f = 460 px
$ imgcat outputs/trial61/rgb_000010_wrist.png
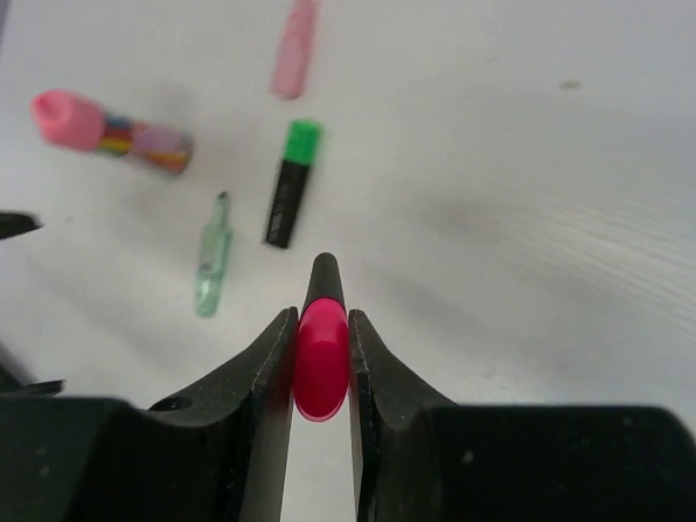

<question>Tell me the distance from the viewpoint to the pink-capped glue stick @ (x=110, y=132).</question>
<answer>36.8 cm</answer>
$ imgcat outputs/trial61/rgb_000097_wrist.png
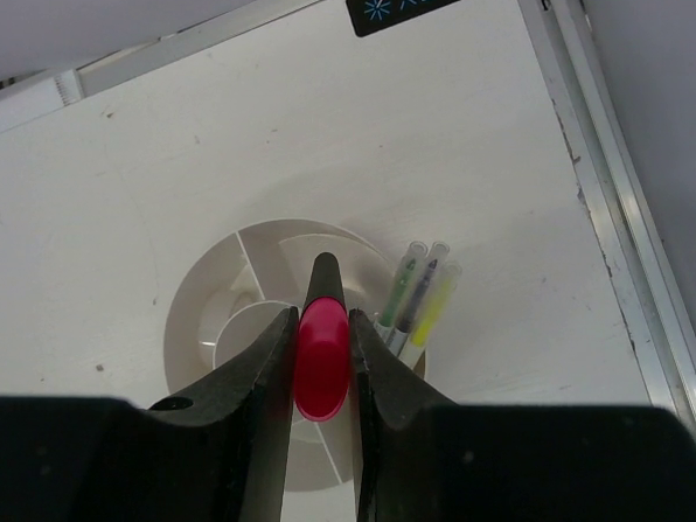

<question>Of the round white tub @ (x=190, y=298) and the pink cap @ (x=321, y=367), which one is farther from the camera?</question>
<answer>the round white tub</answer>
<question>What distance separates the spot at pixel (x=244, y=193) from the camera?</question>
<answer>35.0 cm</answer>
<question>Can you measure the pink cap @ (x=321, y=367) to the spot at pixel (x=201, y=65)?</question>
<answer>31.0 cm</answer>
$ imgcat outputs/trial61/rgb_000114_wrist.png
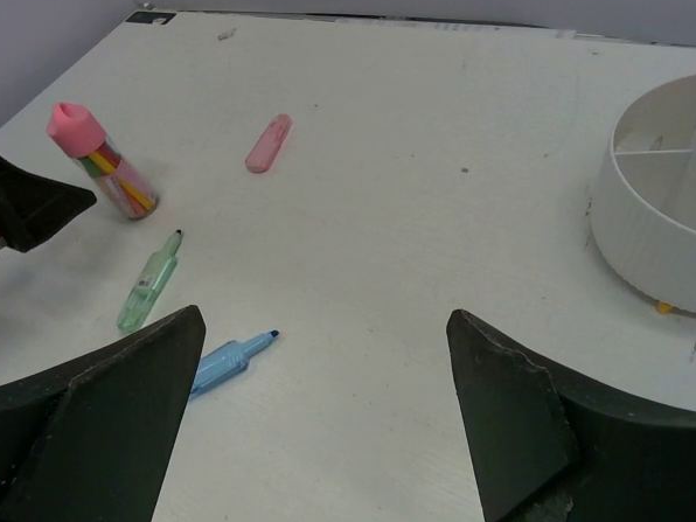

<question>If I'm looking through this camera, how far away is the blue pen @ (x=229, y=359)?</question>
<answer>36.0 cm</answer>
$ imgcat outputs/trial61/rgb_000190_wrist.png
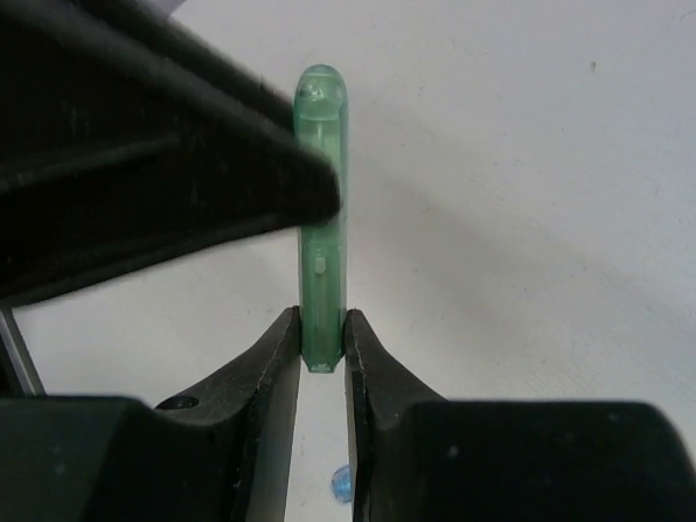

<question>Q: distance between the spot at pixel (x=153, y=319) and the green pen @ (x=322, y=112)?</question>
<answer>35.8 cm</answer>
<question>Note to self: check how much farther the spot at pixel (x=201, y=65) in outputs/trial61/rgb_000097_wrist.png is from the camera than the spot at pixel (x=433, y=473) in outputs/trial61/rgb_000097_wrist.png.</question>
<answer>32.8 cm</answer>
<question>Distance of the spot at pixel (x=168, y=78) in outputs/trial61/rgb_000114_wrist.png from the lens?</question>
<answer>66.2 cm</answer>
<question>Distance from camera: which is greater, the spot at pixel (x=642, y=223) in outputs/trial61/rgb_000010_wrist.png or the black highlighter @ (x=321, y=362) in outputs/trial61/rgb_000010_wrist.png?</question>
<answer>the spot at pixel (x=642, y=223) in outputs/trial61/rgb_000010_wrist.png</answer>
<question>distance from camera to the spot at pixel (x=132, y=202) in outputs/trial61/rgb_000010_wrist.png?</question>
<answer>48.2 cm</answer>
